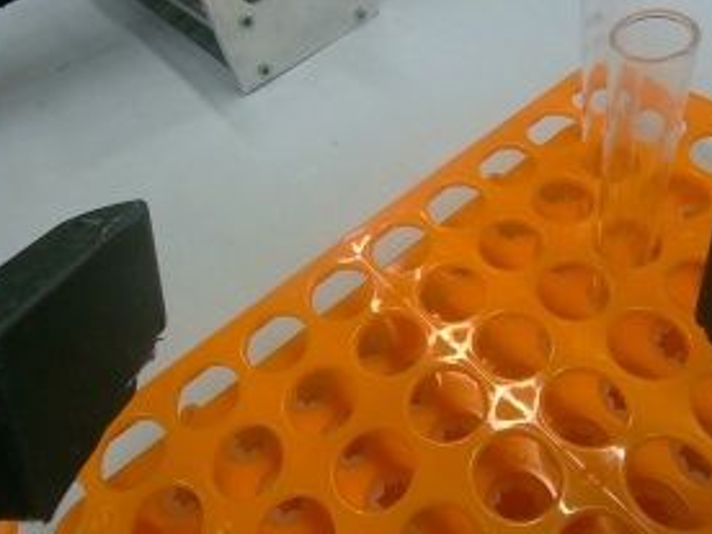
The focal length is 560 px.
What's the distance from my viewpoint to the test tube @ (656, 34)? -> I'd say 10.4 cm.
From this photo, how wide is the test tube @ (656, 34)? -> I'd say 1.4 cm.
